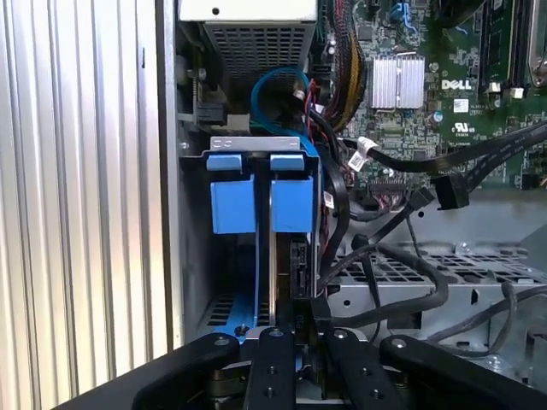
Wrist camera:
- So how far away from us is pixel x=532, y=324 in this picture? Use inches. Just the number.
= 7.6
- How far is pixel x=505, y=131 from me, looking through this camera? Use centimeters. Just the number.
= 29.8
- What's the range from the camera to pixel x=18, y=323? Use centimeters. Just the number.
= 33.4
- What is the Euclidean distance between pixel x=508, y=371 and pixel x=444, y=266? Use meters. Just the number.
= 0.088
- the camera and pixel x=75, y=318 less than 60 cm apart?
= Yes.
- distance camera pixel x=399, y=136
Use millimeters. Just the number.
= 298
